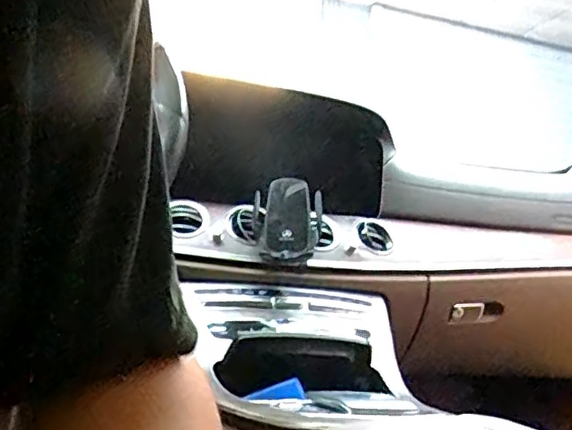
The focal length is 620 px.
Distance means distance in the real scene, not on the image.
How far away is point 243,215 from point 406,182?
314 mm

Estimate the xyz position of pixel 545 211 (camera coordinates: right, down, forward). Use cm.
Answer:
(44.9, -0.6, 107.9)

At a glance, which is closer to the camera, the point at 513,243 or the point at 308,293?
the point at 308,293

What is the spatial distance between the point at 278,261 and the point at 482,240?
385mm

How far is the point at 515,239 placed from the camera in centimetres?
102.1

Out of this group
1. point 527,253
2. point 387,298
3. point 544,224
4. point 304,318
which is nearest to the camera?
point 304,318

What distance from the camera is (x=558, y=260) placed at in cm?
100.3

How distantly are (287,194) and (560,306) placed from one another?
60.0 centimetres

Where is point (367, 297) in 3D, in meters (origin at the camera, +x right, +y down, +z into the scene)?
(0.113, 0.114, 0.864)

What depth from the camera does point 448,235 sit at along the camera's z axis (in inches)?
40.44

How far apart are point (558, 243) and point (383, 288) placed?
0.342 meters

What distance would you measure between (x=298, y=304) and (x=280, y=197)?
0.152 metres

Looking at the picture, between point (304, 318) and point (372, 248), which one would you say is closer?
point (304, 318)

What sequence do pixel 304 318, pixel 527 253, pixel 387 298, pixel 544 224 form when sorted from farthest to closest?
pixel 544 224, pixel 527 253, pixel 387 298, pixel 304 318

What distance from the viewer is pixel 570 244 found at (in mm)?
1026

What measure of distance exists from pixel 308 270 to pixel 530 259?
0.378 metres

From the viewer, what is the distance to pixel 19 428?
0.967 feet

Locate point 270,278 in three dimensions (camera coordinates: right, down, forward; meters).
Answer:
(-0.020, 0.084, 0.832)

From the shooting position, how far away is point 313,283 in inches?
32.34

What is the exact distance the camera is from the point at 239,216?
34.00 inches

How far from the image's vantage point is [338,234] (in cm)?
90.7

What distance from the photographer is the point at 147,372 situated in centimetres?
28.0

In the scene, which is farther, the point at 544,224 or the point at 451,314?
the point at 544,224
